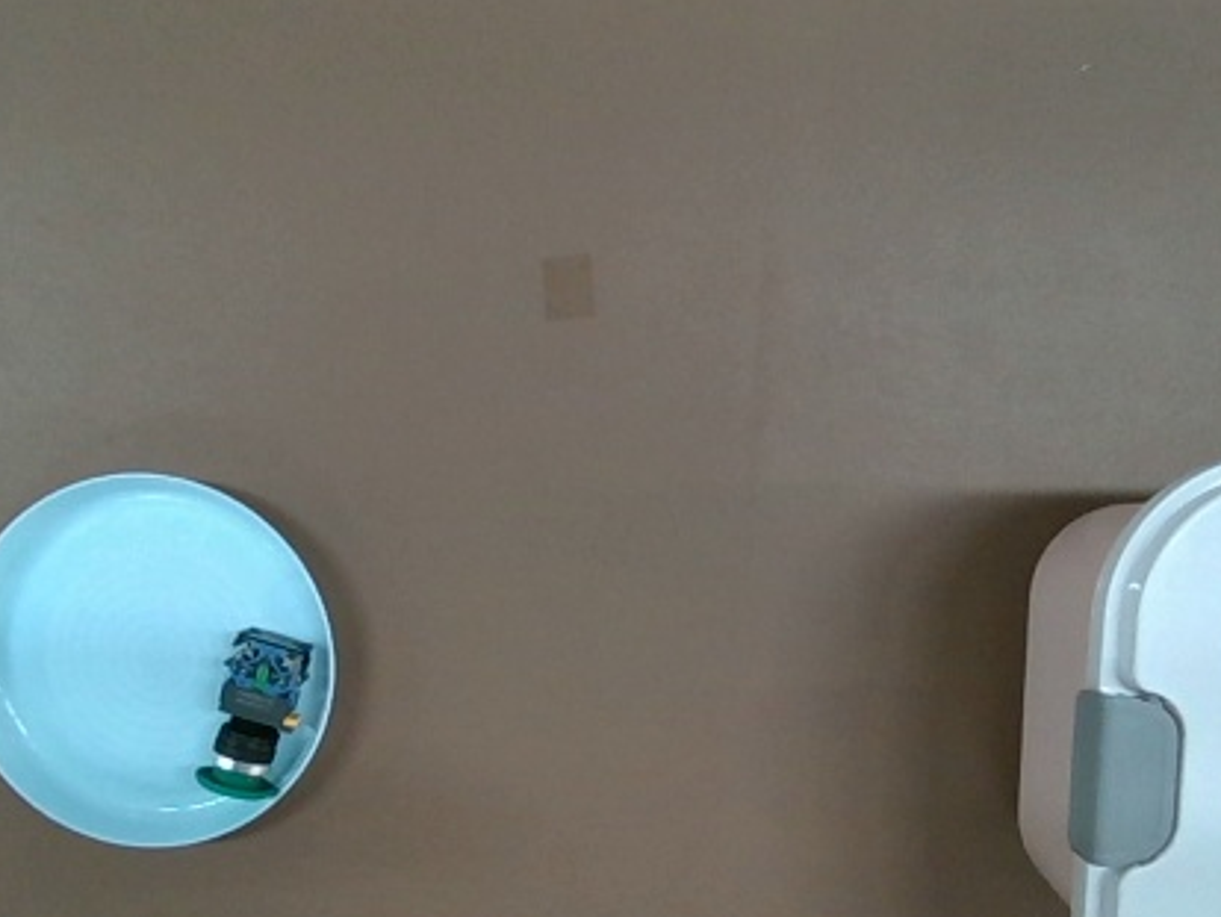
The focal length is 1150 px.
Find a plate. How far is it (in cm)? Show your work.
Location: (110, 600)
Opposite edges: (145, 476), (145, 844)
Size in the image = 844 − 476 = 368 px
Actual size ≈ 18.2 cm
Depth = focal length × actual size / size in the image = 1150 × 18.2 / 368 = 56.9 cm
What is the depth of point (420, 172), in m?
0.541
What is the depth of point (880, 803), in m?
0.574
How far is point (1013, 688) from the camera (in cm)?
56.5
